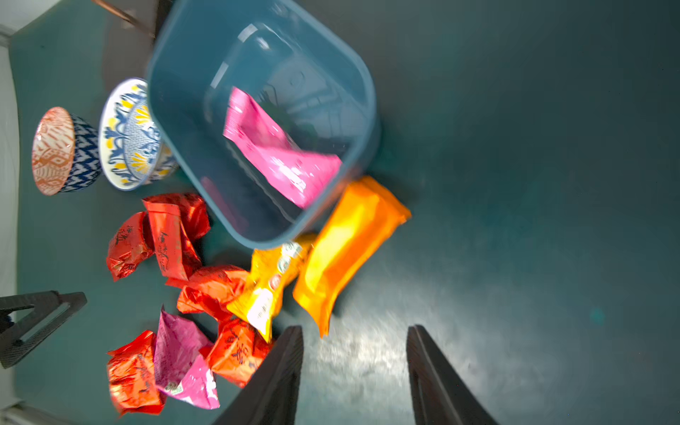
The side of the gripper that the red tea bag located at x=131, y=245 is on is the left.
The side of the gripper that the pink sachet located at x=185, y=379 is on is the left.
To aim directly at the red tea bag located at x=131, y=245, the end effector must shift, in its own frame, down.
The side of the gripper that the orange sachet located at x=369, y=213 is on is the right.
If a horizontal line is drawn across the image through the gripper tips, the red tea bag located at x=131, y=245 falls above it.
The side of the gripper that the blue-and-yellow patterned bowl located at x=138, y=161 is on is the left.
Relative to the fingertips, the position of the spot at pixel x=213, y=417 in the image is lower.
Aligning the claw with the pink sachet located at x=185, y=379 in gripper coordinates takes 172 mm to the left and 182 mm down.
